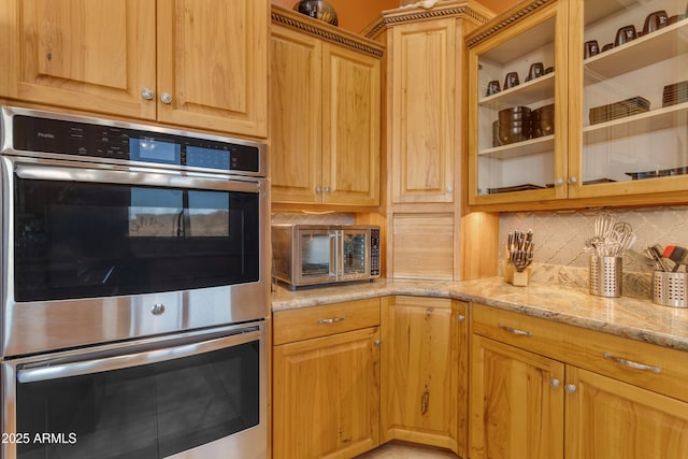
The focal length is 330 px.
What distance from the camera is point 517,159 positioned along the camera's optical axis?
187 cm

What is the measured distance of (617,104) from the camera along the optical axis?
1.45 meters

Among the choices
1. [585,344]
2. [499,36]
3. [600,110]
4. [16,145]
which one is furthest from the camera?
[499,36]

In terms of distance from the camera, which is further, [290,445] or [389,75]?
[389,75]

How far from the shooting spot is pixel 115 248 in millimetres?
1054

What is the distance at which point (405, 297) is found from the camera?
5.82 ft

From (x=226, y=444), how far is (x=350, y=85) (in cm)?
190

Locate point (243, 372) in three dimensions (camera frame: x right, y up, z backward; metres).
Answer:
(-0.40, -0.56, -1.32)

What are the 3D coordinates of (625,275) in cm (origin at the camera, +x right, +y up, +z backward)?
(133, -22, -158)

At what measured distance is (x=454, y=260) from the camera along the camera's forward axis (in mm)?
1967

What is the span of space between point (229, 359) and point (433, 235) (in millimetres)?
1308

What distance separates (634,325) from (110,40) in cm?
194

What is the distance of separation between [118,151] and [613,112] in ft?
6.41

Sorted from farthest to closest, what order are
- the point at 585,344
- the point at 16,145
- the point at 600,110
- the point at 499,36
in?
the point at 499,36 → the point at 600,110 → the point at 585,344 → the point at 16,145

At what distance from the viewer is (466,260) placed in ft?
6.48

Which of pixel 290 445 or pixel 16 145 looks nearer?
pixel 16 145

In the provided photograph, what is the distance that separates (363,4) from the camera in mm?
2559

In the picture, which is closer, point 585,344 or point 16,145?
point 16,145

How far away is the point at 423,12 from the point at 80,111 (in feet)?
5.99

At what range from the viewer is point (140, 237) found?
1.09 m

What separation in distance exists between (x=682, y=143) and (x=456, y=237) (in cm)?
101

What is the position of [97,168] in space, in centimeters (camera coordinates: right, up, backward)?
(-76, 19, -103)

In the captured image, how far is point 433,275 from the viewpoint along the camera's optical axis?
2.01 m
